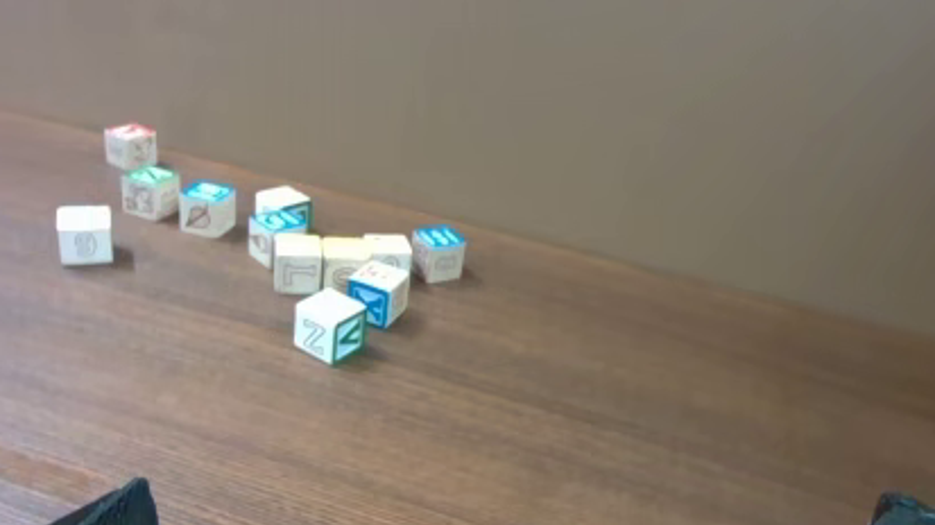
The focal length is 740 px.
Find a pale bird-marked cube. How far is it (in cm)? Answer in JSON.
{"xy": [329, 324], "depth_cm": 41.9}
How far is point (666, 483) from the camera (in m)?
0.392
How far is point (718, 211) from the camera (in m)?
0.610
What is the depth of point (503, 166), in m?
0.632
